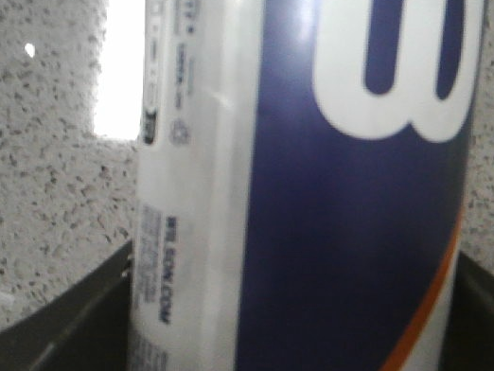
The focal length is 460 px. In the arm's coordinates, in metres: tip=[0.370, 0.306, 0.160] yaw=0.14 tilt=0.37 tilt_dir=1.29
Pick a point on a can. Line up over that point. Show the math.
Can: at (312, 50)
Spot straight below the gripper: (295, 269)
Offset right in the picture: about -0.005 m (measured parallel to the ground, though from here the point appears right of the landing spot)
Offset up in the picture: about 0.046 m
Picture right, in the arm's axes = (cos(yaw), sin(yaw)) = (cos(0.14), sin(0.14)) = (0.990, 0.140)
Picture up, in the arm's axes = (-sin(yaw), cos(yaw)) = (-0.140, 0.990)
Move = offset right * picture right + offset up * picture up = -0.005 * (0.990, 0.140) + 0.046 * (-0.140, 0.990) = (-0.011, 0.045) m
New position = tip + move = (0.370, 0.306) + (-0.011, 0.045) = (0.359, 0.351) m
Length of the move = sqrt((-0.011)^2 + 0.045^2) = 0.046 m
Lined up already (within 0.02 m)? 0.046 >= 0.02, so no
